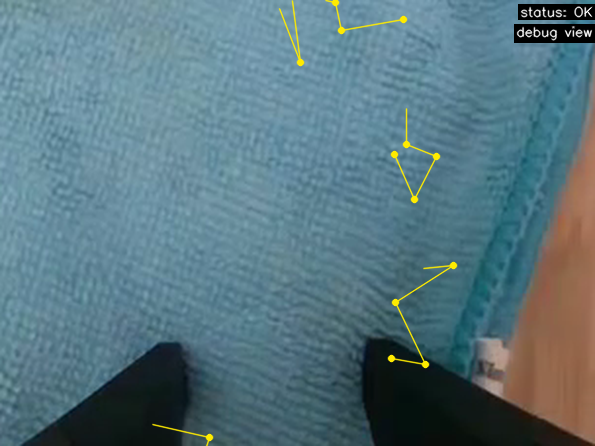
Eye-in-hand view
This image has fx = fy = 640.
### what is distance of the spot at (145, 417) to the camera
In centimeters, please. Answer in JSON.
{"estimate_cm": 7}

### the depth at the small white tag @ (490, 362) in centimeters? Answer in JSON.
{"estimate_cm": 11}

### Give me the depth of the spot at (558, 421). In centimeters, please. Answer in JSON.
{"estimate_cm": 11}

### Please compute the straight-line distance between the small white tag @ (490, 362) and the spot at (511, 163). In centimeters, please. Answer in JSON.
{"estimate_cm": 4}

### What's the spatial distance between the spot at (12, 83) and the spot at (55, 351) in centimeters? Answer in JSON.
{"estimate_cm": 5}

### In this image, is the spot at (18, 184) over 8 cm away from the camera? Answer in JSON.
{"estimate": true}

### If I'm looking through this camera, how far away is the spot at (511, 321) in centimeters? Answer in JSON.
{"estimate_cm": 11}

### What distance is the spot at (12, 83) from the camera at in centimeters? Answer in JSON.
{"estimate_cm": 11}

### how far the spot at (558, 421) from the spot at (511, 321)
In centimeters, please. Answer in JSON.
{"estimate_cm": 2}

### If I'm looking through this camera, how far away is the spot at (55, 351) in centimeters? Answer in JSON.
{"estimate_cm": 10}

